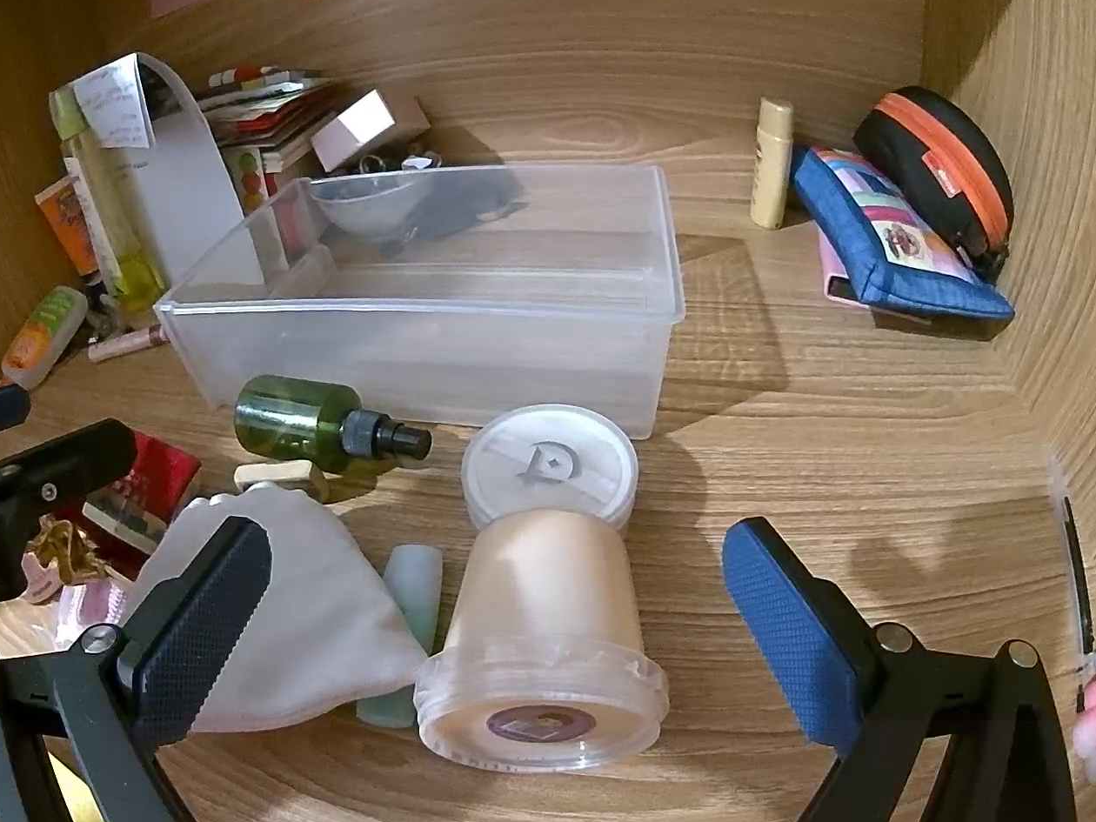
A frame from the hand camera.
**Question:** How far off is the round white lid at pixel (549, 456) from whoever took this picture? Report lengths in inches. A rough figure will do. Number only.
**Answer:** 8

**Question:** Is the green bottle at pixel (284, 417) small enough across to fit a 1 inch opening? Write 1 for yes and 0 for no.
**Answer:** 0

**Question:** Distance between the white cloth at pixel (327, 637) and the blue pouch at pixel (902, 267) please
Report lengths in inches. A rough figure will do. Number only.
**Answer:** 13

